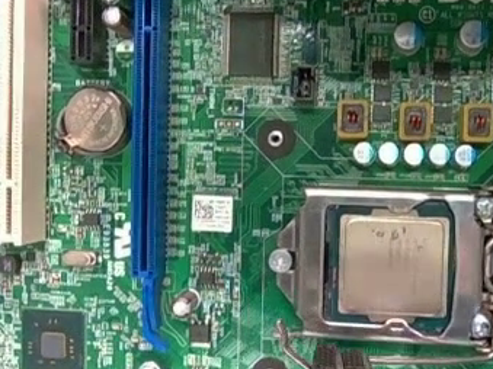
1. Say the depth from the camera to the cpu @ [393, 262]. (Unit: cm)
About 17.4 centimeters from the camera.
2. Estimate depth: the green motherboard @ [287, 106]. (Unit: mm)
Estimated at 181 millimeters.
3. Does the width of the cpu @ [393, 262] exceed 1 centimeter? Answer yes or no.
yes
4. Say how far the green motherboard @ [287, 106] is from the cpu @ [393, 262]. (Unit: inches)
Just about 2.3 inches.
